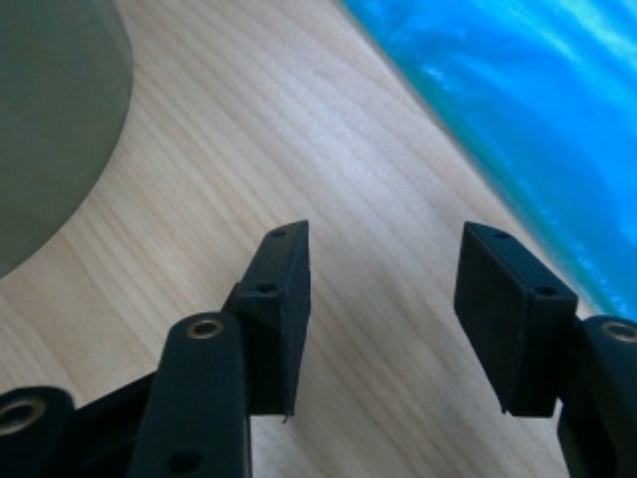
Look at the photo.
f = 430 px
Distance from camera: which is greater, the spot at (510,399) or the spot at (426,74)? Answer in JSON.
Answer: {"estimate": "spot at (426,74)"}
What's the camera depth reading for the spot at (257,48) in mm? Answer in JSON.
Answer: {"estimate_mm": 157}
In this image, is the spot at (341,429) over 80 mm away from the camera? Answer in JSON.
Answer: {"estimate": true}
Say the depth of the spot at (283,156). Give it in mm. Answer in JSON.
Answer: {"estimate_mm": 143}
